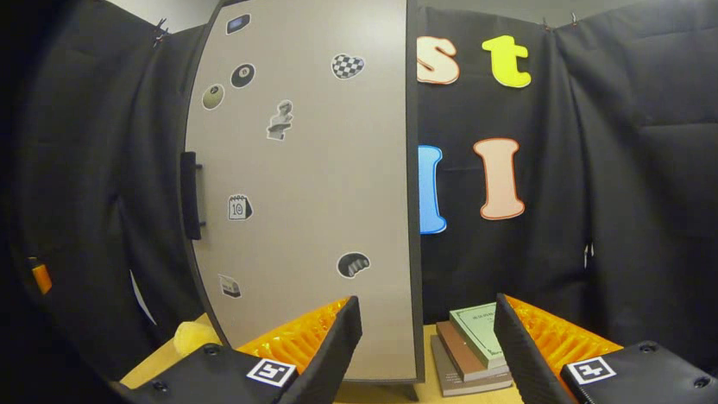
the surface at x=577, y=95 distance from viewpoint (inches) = 24.3
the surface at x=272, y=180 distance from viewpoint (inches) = 15.2
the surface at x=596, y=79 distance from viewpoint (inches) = 21.0
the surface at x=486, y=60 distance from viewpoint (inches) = 37.0
